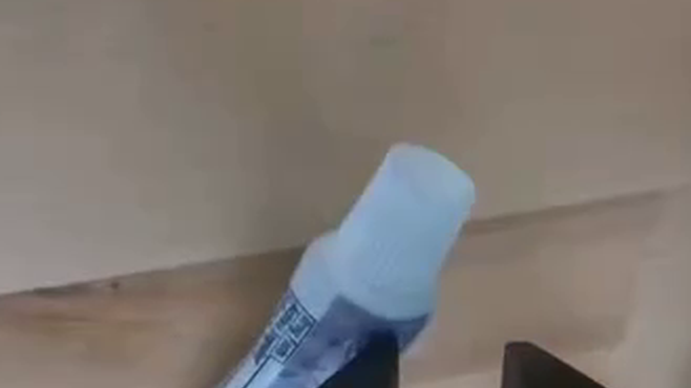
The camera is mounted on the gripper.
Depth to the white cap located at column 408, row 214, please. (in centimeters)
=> It's roughly 11.0 centimeters from the lens.
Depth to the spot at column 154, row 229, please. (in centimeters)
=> It's roughly 12.2 centimeters from the lens.
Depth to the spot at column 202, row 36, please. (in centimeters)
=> It's roughly 10.1 centimeters from the lens.
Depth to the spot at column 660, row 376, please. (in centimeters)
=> It's roughly 17.0 centimeters from the lens.
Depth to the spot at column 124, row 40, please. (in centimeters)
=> It's roughly 10.0 centimeters from the lens.
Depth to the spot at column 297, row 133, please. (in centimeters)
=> It's roughly 11.6 centimeters from the lens.
